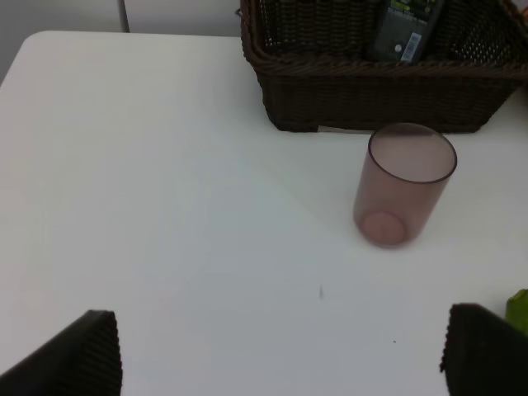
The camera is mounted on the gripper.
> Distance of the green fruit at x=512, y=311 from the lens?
39.1 cm.
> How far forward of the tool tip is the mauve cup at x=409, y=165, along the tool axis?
29.9 cm.
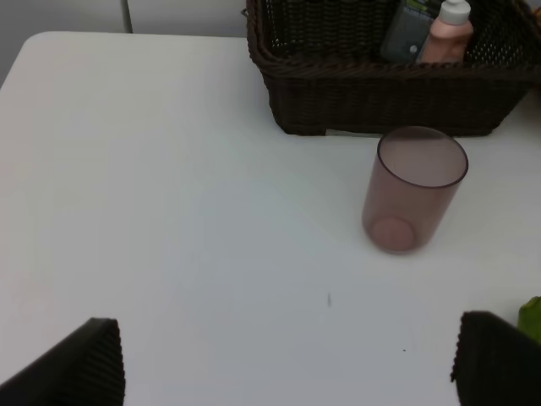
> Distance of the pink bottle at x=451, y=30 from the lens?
49.1 cm.
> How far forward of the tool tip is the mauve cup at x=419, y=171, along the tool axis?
29.9 cm.
